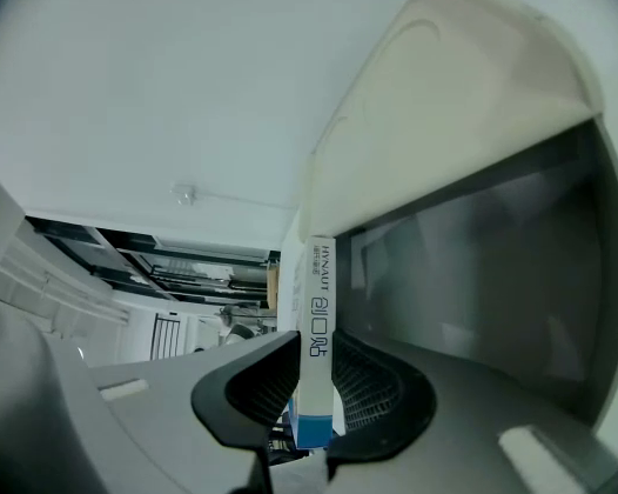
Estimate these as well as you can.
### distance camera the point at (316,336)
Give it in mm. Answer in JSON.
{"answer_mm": 101}

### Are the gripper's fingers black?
Yes, the gripper's fingers are black.

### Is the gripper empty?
No, it's holding a slim box.

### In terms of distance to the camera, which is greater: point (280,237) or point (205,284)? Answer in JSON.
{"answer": "point (205,284)"}

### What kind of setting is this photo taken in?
An indoor room with white walls

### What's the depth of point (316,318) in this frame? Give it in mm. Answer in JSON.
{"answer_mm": 103}

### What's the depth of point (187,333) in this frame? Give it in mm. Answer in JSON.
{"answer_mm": 4248}

